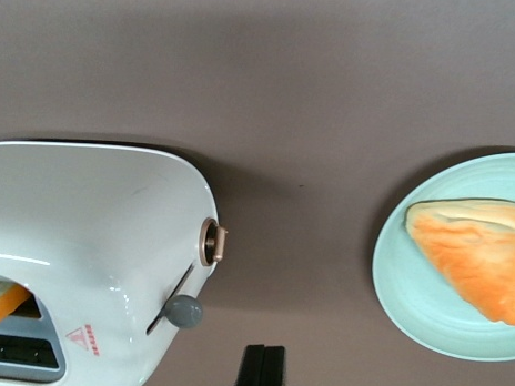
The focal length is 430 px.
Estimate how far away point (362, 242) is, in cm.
38.1
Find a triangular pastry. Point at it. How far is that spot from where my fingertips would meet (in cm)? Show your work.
Where the fingertips would meet: at (268, 359), depth ~ 15.5 cm
Triangular pastry: at (492, 245), depth ~ 32.0 cm
Ahead = object depth - fingertip depth = 32.0 - 15.5 = 16.5 cm
Right of the fingertips ~ 15.8 cm
Down from the fingertips ~ -2.9 cm
Straight-line distance = sqrt(ahead**2 + right**2 + down**2) = sqrt(16.5**2 + 15.8**2 + (-2.9)**2) = 23.0 cm
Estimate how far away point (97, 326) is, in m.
0.245
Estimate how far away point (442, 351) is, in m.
0.392
